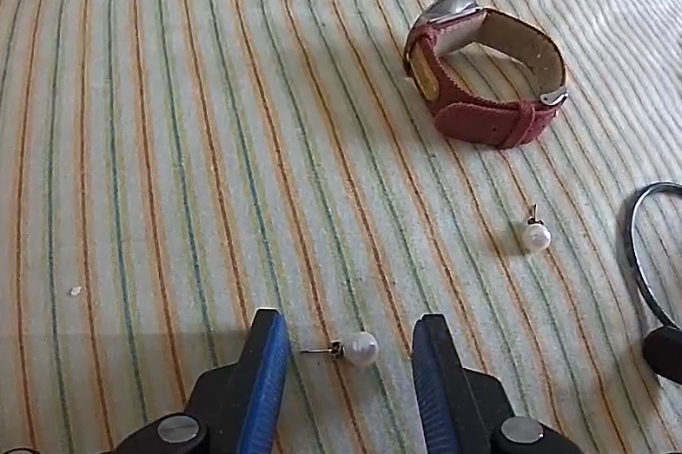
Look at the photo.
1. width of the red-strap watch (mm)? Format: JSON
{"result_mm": 56}
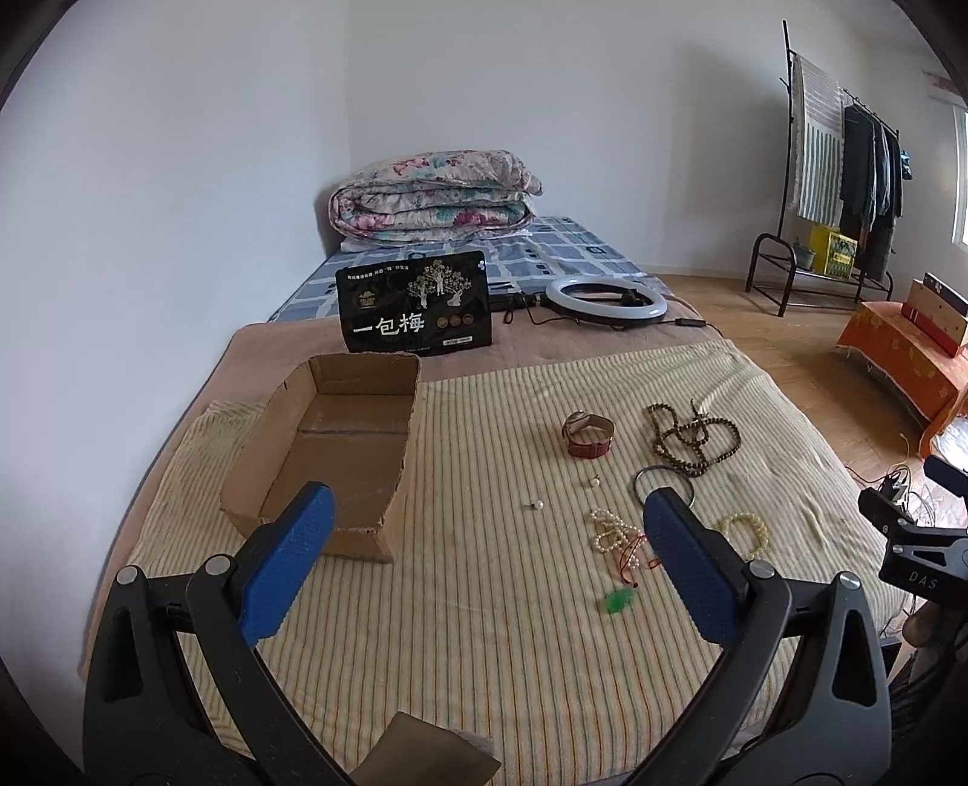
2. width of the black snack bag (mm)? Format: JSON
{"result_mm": 151}
